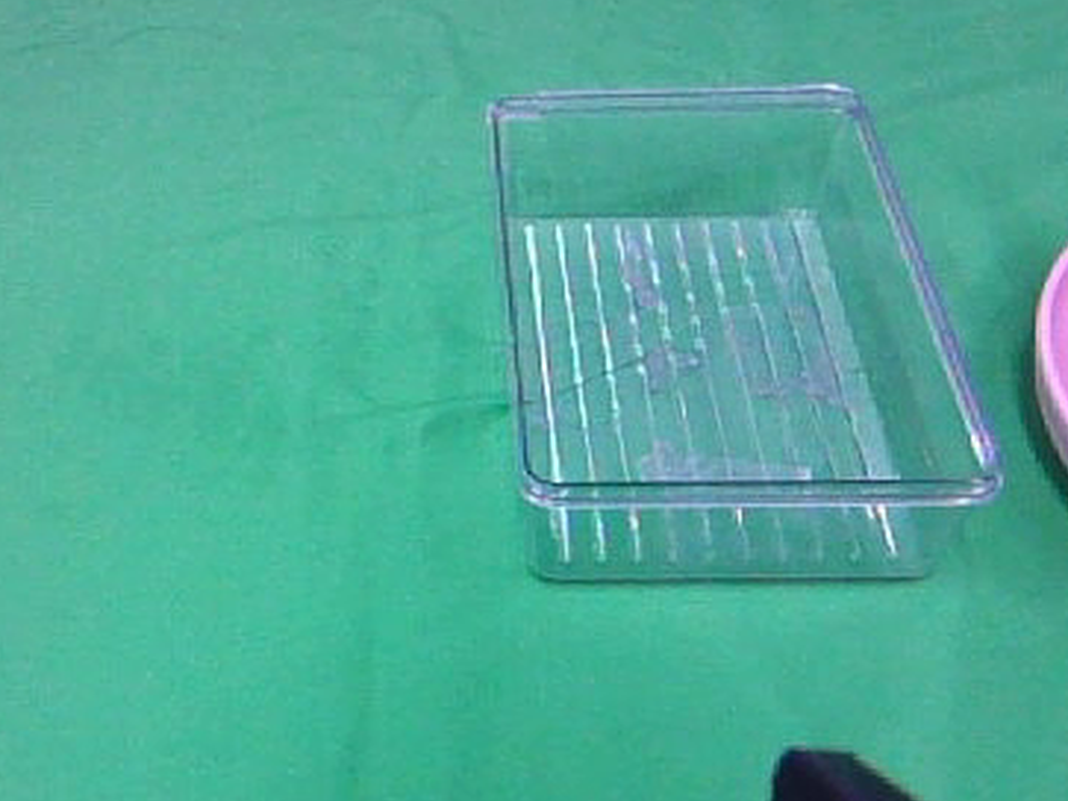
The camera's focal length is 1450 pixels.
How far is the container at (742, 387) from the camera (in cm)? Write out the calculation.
True size ≈ 13.9 cm
Opposite edges: (514, 352), (945, 317)
Size in pixels = √((945 − 514)² + (352 − 317)²) = 432 px
Depth = focal length × true size / size in pixels = 1450 × 13.9 / 432 = 46.7 cm
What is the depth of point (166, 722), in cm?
41.3
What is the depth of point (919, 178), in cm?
56.6
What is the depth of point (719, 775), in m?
0.40
